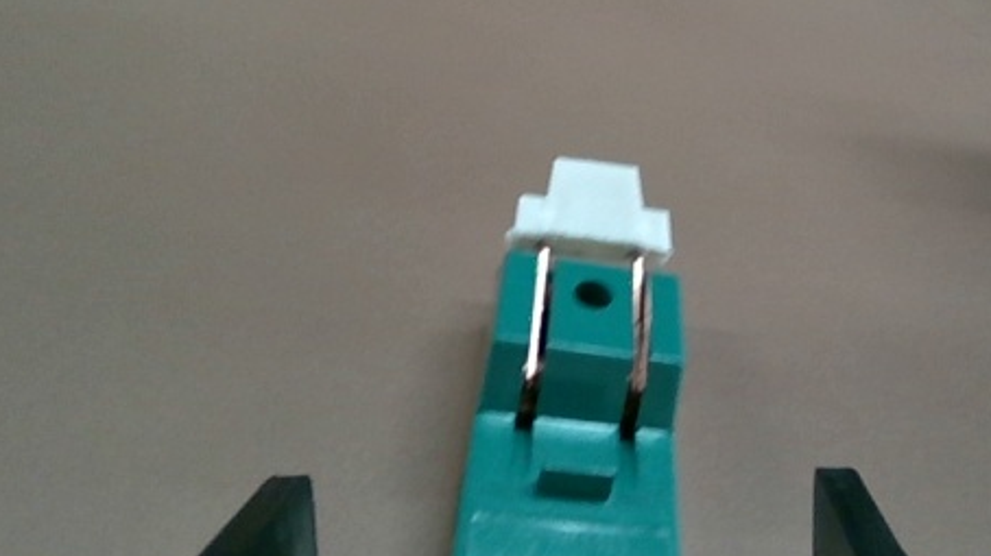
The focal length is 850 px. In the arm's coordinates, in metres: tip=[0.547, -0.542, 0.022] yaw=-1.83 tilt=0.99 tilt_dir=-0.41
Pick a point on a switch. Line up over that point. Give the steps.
Switch: pixel (572, 533)
Spot straight below the gripper: (569, 490)
Gap right in the picture ≈ 0.001 m
Gap up in the picture ≈ -0.011 m
Picture right, in the arm's axes = (cos(yaw), sin(yaw)) = (cos(-1.83), sin(-1.83)) = (-0.256, -0.967)
Picture up, in the arm's axes = (-sin(yaw), cos(yaw)) = (0.967, -0.256)
Move = gap right × picture right + gap up × picture up = 0.001 × (-0.256, -0.967) + (-0.011) × (0.967, -0.256) = (-0.011, 0.002) m
Target = tip + move = (0.547, -0.542) + (-0.011, 0.002) = (0.536, -0.540) m
Length of the move = √((-0.011)² + 0.002²) = 0.011 m
Lined up to begin with (within 0.02 m)? 0.011 < 0.02, so yes
